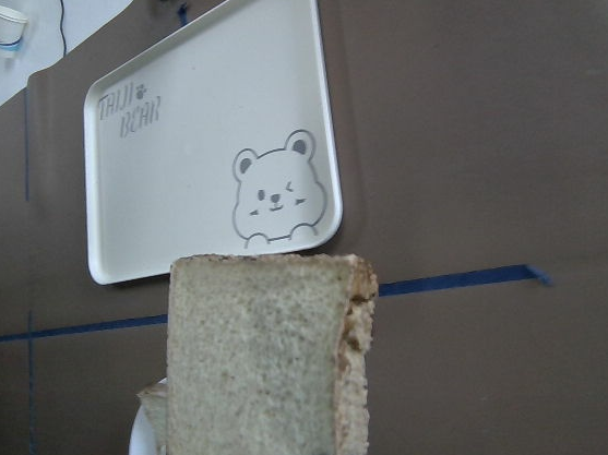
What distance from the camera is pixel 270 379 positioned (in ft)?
0.469

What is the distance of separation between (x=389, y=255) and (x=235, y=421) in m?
0.266

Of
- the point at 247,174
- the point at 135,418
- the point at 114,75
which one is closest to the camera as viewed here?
the point at 247,174

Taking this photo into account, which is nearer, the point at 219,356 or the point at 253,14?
the point at 219,356

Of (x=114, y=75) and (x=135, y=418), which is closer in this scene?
(x=135, y=418)

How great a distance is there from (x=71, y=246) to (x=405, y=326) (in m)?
0.508

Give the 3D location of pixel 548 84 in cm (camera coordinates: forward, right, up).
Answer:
(33.3, 16.1, 9.4)

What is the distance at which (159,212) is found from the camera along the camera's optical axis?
57.8 centimetres

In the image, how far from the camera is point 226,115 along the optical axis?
1.712 ft

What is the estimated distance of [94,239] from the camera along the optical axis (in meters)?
0.647

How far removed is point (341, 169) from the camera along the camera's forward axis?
427mm

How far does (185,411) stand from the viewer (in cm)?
15.1

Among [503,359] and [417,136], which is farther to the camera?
[417,136]

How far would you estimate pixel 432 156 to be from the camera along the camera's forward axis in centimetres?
37.9

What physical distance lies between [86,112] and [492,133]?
0.548 meters

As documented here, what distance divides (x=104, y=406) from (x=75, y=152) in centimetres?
34.8

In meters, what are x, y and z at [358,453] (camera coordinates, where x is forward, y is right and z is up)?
(0.139, 0.015, -0.061)

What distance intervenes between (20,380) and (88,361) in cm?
19.6

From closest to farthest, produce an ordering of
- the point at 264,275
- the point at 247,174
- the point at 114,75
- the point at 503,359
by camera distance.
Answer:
the point at 264,275 → the point at 503,359 → the point at 247,174 → the point at 114,75

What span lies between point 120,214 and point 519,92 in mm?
478

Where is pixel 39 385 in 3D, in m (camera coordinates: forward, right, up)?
(0.714, -0.376, -0.225)

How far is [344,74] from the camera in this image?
433mm

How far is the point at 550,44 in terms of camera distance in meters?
0.335
